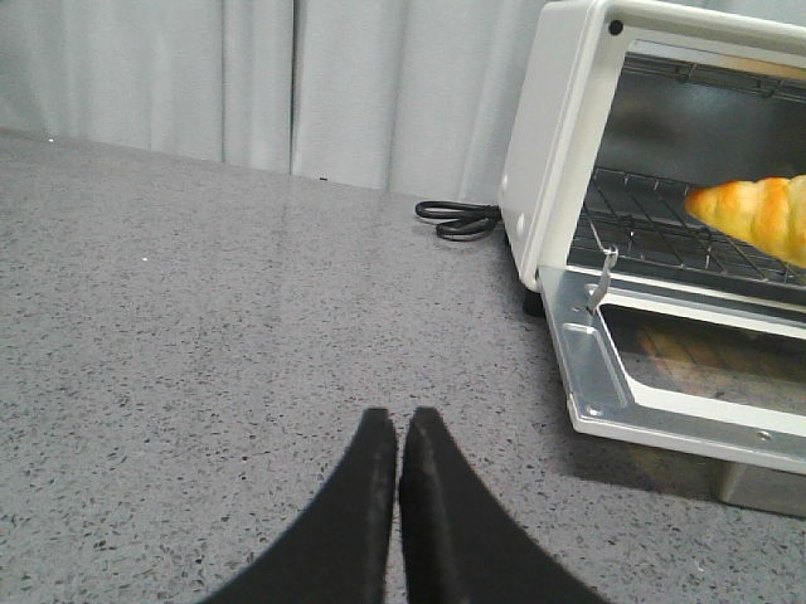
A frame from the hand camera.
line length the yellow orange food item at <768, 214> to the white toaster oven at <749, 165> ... 8.0 in
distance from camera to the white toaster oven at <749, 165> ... 21.4 in
